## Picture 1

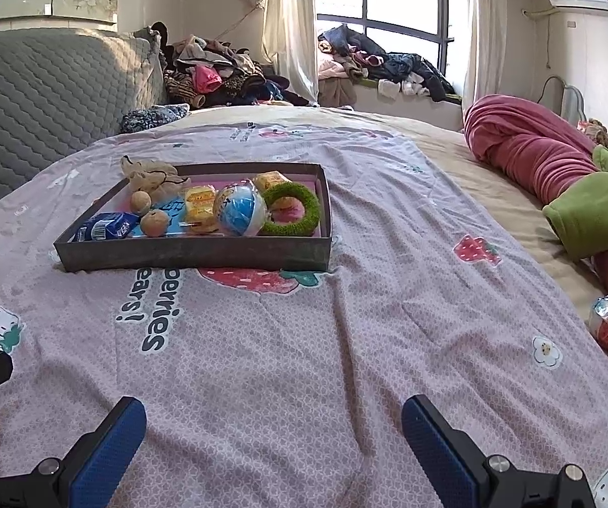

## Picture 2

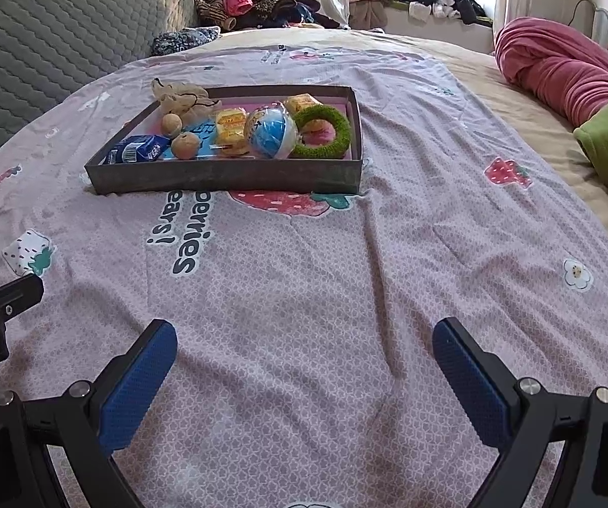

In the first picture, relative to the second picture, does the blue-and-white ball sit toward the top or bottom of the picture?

bottom

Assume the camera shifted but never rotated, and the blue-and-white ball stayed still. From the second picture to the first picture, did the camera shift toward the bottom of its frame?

no

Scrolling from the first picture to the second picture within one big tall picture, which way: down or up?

down

